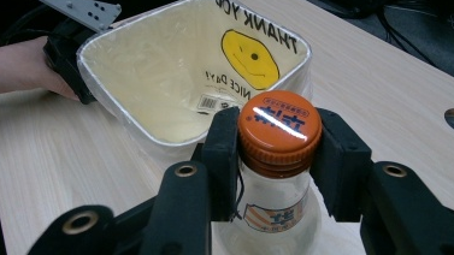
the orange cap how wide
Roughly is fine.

26 mm

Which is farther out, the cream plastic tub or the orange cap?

the cream plastic tub

